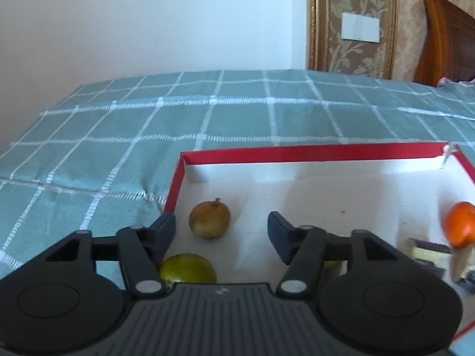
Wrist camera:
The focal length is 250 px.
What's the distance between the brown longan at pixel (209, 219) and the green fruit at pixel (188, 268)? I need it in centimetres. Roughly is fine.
5 cm
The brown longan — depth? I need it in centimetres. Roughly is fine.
17 cm
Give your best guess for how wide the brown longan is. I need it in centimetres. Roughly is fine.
3 cm
